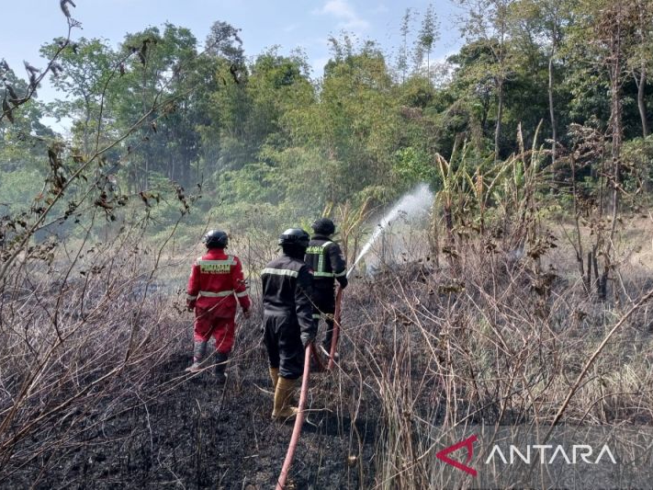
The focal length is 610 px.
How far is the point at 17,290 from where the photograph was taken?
3541 millimetres

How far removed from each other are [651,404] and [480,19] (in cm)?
1981

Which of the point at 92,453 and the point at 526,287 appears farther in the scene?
the point at 526,287

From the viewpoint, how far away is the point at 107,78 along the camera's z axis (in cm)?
245

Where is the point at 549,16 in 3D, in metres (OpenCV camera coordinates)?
(8.43, -8.64, 23.08)

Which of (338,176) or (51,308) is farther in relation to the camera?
(338,176)

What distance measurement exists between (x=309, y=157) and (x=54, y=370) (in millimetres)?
16182

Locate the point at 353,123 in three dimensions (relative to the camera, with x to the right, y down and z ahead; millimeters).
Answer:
(831, -3791, 19012)

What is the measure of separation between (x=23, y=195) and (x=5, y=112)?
31376mm

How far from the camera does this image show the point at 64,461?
370 centimetres

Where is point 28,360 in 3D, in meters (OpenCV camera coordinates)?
(-2.07, 0.81, 4.21)

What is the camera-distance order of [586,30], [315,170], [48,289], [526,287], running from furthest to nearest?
[315,170] → [586,30] → [48,289] → [526,287]

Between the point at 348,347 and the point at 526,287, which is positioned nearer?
the point at 526,287

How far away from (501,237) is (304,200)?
561 inches

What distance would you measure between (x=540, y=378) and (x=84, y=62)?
85.8 feet

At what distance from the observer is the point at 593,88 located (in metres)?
21.5

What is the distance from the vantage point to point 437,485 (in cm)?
266

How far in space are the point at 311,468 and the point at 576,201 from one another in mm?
4227

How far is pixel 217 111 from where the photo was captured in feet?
102

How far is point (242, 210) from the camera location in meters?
22.7

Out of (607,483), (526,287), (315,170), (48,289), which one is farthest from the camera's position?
(315,170)

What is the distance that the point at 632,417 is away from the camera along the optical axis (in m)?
3.83

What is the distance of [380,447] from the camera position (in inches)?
148
